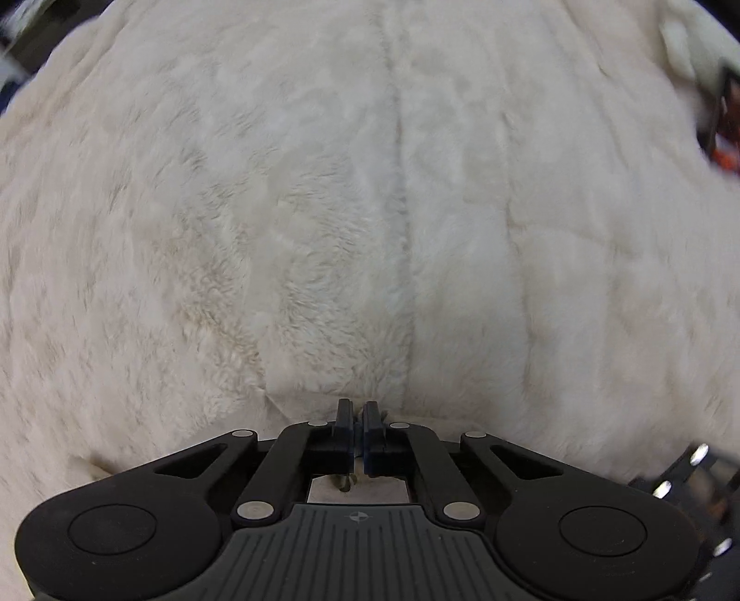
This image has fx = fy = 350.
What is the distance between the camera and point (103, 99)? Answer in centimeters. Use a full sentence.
The depth of point (103, 99) is 23.6 cm.

